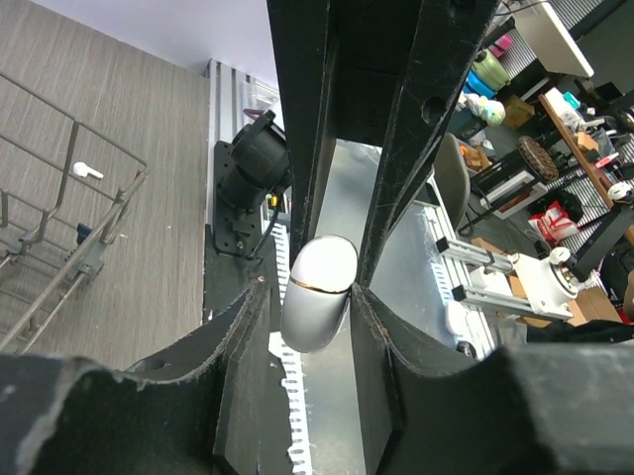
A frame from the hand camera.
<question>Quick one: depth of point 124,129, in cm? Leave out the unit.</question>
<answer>52.1</answer>
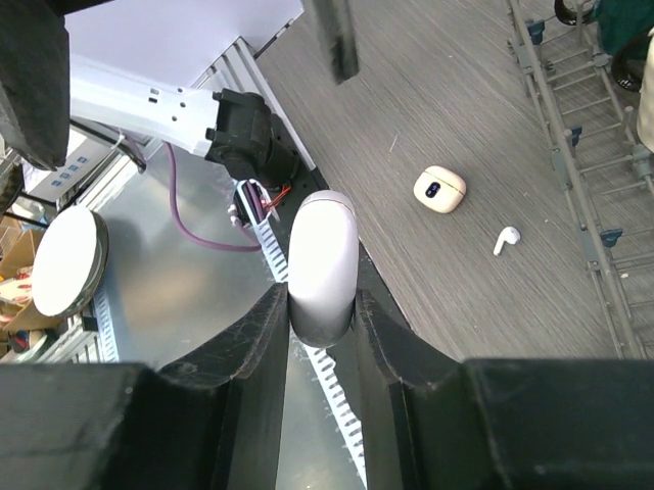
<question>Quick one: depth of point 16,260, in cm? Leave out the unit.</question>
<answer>175.1</answer>
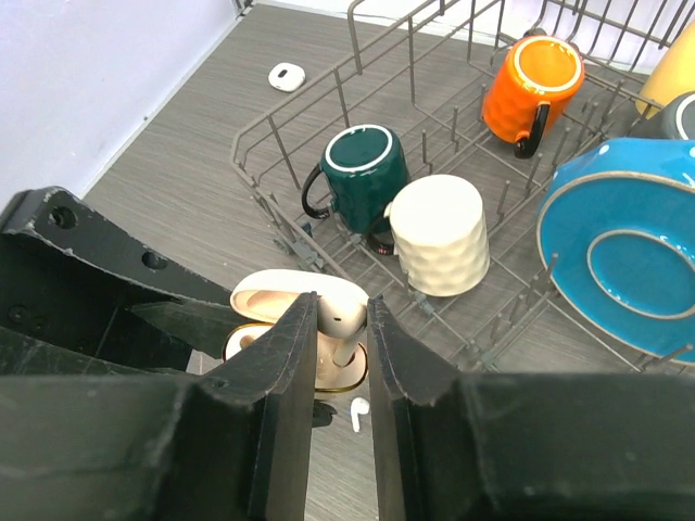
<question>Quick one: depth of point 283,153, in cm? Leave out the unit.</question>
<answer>46.0</answer>
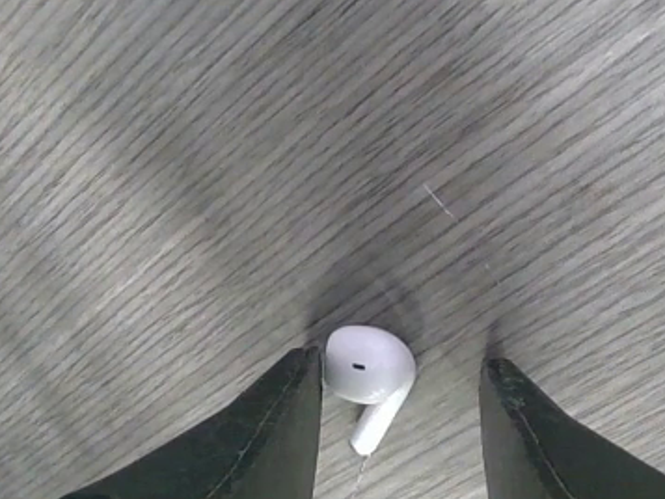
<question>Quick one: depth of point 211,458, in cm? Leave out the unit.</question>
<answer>9.2</answer>
